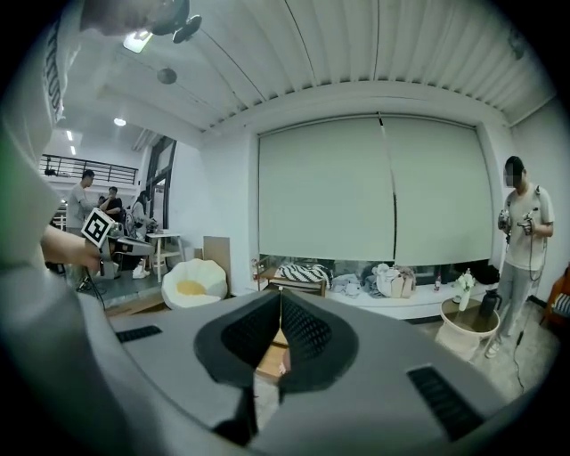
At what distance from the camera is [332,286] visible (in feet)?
4.766

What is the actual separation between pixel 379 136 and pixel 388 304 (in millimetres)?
1900

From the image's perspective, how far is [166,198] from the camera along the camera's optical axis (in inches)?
121.87

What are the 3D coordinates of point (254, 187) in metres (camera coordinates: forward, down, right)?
(1.823, -0.531, -0.410)

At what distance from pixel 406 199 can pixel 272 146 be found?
1.845m

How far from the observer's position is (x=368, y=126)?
127.4cm

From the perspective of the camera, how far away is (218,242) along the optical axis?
1.943 m

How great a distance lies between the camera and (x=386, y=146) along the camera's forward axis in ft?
3.993

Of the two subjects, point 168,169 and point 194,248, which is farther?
point 168,169

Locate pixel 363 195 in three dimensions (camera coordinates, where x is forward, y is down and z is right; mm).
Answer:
(1362, -335, 894)

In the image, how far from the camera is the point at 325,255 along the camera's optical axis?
1.549 metres

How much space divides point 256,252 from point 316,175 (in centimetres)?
129.9

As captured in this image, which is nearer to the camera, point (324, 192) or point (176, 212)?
point (324, 192)

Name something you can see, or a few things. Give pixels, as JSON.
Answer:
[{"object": "drawer", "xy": [270, 356]}]

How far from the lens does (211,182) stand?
1995 mm

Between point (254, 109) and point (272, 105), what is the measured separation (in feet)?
0.933

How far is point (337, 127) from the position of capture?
4.652 feet

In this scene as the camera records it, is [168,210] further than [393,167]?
Yes
